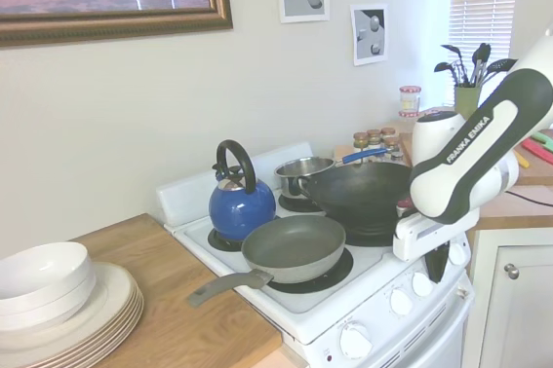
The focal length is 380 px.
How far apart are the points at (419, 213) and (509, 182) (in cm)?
16.7
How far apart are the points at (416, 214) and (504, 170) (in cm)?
17.8
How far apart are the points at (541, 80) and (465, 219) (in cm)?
38.8
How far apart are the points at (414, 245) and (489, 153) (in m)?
0.276
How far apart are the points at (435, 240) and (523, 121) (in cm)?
34.3
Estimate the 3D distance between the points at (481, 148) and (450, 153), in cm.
4.3
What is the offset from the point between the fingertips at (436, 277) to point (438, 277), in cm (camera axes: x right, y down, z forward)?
-0.1, -0.4, -1.6
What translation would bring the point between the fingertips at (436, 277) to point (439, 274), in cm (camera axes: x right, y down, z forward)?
0.0, -1.3, -1.8
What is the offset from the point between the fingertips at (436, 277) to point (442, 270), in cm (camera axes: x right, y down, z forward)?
0.6, -2.0, -1.7
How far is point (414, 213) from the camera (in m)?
0.689
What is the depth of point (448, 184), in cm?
51.7
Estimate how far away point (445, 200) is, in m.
0.525
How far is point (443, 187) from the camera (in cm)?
52.2
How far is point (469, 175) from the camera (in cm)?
49.2
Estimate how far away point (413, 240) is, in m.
0.685
